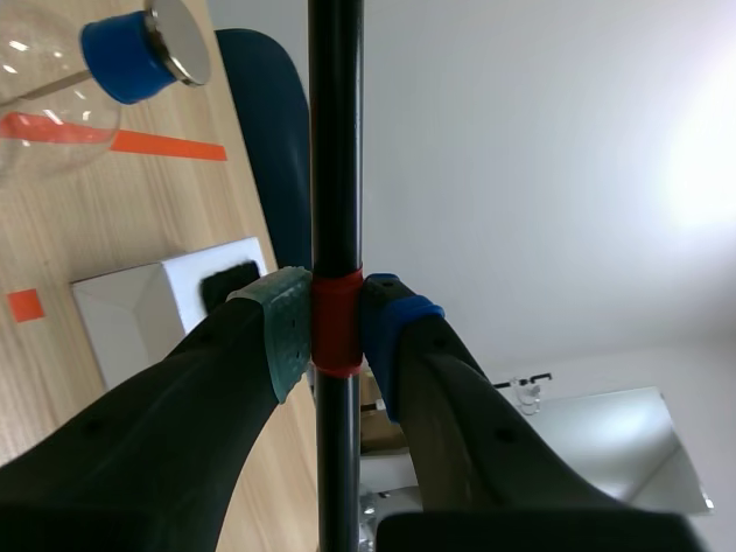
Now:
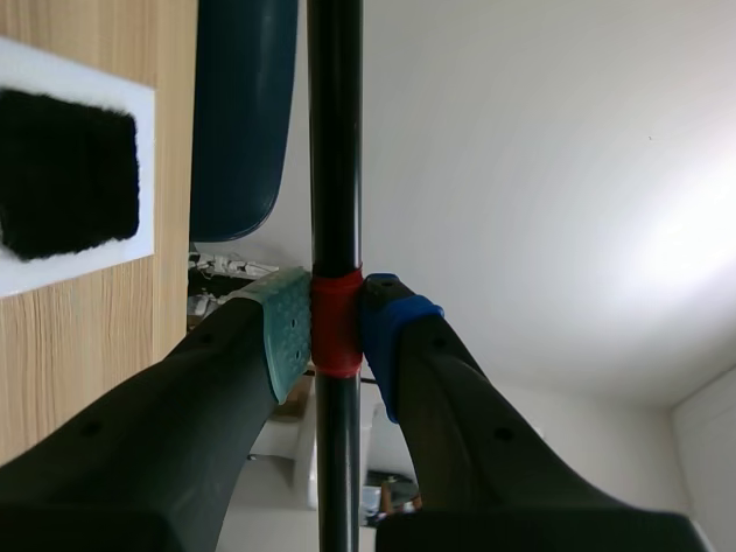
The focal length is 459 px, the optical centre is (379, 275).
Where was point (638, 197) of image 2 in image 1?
[661, 140]
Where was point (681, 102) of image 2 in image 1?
[667, 42]
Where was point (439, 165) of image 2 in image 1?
[464, 178]
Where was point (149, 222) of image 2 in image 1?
hidden
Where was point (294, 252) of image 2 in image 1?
hidden
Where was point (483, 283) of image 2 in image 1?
[543, 267]
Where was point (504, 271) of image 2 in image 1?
[559, 250]
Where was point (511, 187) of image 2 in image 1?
[536, 174]
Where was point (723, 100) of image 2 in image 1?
[708, 25]
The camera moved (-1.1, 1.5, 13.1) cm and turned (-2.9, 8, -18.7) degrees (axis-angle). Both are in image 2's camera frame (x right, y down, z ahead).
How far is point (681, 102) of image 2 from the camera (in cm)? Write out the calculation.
Same point in image 1: (667, 42)
Lens distortion: small
With the camera's turn undone = (667, 42) rotated by (2.9, -8, 18.7) degrees = (648, 123)
Shift in x = 648 - 681 = -33 px
Pixels from centre = 648 - 379 = 269 px
Depth = (focal length * move right - pixels from centre * move ahead) / shift = (459 * (-1.1) - 269 * 13.1) / (-33) = (-504.9 - 3523.9) / (-33) = -4028.8 / (-33) = 122.1 cm
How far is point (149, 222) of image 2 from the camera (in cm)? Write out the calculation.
Same point in image 1: hidden, so can't triangulate
Depth: about 30.6 cm
